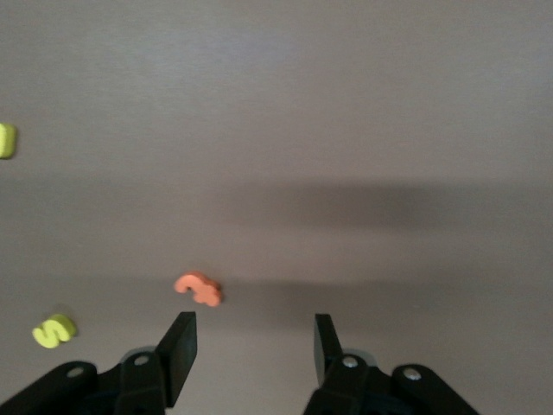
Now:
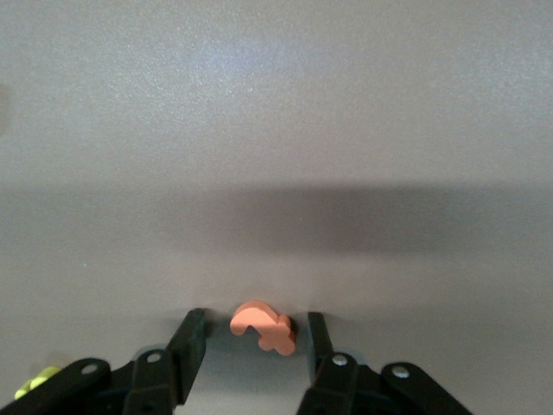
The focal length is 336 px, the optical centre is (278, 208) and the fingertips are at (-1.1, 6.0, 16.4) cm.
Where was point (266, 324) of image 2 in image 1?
[198, 286]
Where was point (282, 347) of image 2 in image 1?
[208, 301]
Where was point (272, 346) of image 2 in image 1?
[202, 300]
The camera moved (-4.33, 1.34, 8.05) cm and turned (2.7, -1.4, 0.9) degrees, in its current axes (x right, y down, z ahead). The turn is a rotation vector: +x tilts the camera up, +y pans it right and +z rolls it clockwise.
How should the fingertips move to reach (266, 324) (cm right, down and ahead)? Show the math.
In image 1: (198, 286)
Lens distortion: small
With the camera's turn undone = (198, 286) rotated by (-2.7, 1.4, -0.9) degrees = (207, 304)
Disparity in x = 207 - 266 = -59 px
Pixels from centre = 207 - 278 = -71 px
Depth = (focal length * move right - pixels from centre * move ahead) / disparity = (336 * (-4.33) - (-71) * 8.05) / (-59) = (-1454.88 - (-571.55)) / (-59) = -883.33 / (-59) = 15.0 cm
Right of the camera = (x - centre x) * depth / focal length = (266 - 278) * 15.0 / 336 = -0.5 cm
Down from the camera = (y - centre y) * depth / focal length = (324 - 208) * 15.0 / 336 = 5.2 cm
From the fingertips = (right, down, depth) - fingertips = (-0.5, 5.2, 15.0) - (-1.1, 6.0, 16.4) = (0.6, -0.8, -1.4) cm
Would the fingertips close on that exact spot? yes
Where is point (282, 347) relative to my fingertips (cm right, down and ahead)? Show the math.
In image 1: (208, 301)
Lens distortion: small
With the camera's turn undone = (208, 301) rotated by (-2.7, 1.4, -0.9) degrees = (217, 319)
Disparity in x = 217 - 282 = -65 px
Pixels from centre = 217 - 278 = -61 px
Depth = (focal length * move right - pixels from centre * move ahead) / disparity = (336 * (-4.33) - (-61) * 8.05) / (-65) = (-1454.88 - (-491.05)) / (-65) = -963.83 / (-65) = 14.8 cm
Right of the camera = (x - centre x) * depth / focal length = (282 - 278) * 14.8 / 336 = 0.2 cm
Down from the camera = (y - centre y) * depth / focal length = (347 - 208) * 14.8 / 336 = 6.1 cm
From the fingertips = (right, down, depth) - fingertips = (0.2, 6.1, 14.8) - (-1.1, 6.0, 16.4) = (1.3, 0.1, -1.6) cm
Would the fingertips close on that exact spot? yes
